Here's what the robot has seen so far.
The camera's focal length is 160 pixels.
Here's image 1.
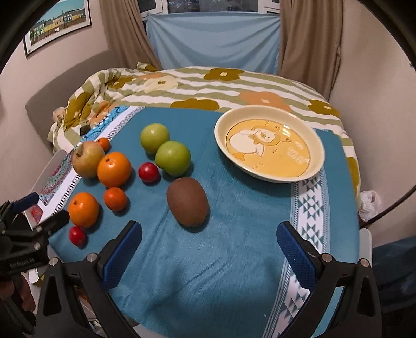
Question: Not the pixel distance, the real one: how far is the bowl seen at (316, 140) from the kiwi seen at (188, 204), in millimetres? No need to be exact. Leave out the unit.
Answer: 257

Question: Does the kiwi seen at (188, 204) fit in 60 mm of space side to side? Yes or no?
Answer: yes

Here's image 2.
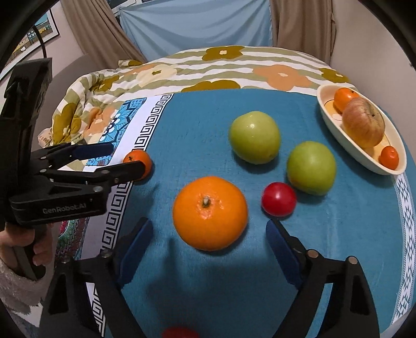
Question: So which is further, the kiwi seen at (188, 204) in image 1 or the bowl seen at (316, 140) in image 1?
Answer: bowl

